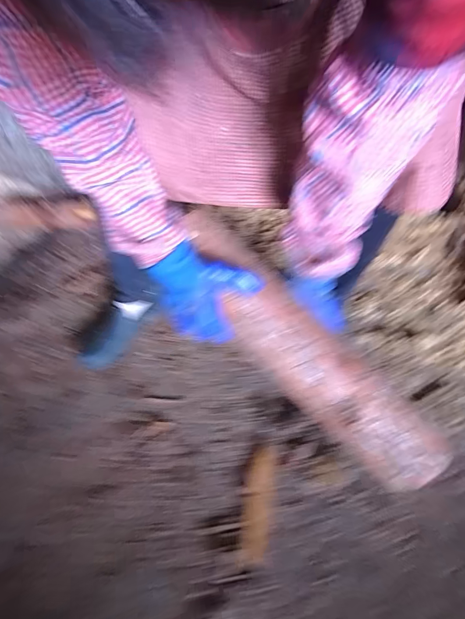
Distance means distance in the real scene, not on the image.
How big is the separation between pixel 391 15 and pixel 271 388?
1.796ft

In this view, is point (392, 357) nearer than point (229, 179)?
No

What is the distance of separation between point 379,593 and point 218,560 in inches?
8.21

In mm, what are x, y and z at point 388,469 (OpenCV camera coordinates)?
(213, 218, 439)

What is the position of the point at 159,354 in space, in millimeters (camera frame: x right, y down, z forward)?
(-160, 96, 657)

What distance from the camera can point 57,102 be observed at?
0.252m

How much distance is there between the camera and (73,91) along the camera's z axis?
0.254 metres

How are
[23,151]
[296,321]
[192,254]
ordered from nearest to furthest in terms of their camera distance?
[192,254], [296,321], [23,151]

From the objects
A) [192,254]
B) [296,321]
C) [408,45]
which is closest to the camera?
[408,45]

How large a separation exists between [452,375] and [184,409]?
542mm

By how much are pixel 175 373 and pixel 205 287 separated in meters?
0.293

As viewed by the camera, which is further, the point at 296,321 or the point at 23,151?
the point at 23,151

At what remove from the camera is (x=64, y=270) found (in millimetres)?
827

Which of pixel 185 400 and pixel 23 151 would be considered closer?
pixel 185 400

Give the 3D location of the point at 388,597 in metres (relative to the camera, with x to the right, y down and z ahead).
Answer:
(0.194, 0.360, 0.410)

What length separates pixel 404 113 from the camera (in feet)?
0.850

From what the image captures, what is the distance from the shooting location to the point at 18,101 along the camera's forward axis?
246 mm

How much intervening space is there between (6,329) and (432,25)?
85.2 cm

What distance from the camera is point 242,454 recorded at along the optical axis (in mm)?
526

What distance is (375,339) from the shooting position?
70.6 cm

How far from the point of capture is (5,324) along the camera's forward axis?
2.294ft

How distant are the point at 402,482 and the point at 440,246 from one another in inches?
30.17

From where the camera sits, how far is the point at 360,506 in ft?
1.641
